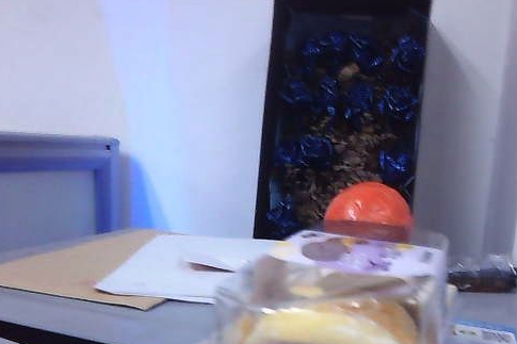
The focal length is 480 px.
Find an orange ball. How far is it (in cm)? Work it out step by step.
Pixel: (369, 202)
Opposite edges: (333, 199), (407, 206)
Size in the image = √((407 - 333)² + (206 - 199)²) = 74 px
True size ≈ 6.2 cm
Depth = focal length × true size / size in the image = 480 × 6.2 / 74 = 40.2 cm
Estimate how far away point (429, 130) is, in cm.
75.0
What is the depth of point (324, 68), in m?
0.706
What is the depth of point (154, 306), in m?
0.293
